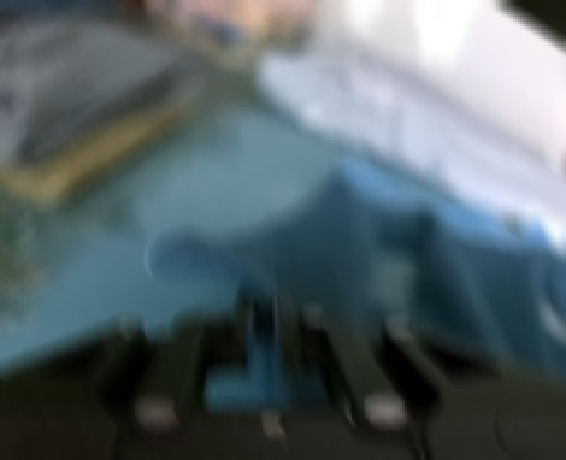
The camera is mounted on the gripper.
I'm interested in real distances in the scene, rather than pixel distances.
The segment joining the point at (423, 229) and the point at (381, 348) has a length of 13.7 inches.
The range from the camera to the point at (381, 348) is 3.7 inches.
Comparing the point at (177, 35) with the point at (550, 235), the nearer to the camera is the point at (550, 235).
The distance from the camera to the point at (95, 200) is 12.5 inches.
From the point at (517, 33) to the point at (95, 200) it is 78.7 inches.
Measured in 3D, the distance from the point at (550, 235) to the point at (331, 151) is 17.9 inches.
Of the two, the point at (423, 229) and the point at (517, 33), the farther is the point at (517, 33).
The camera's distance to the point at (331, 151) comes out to 23.8 inches.
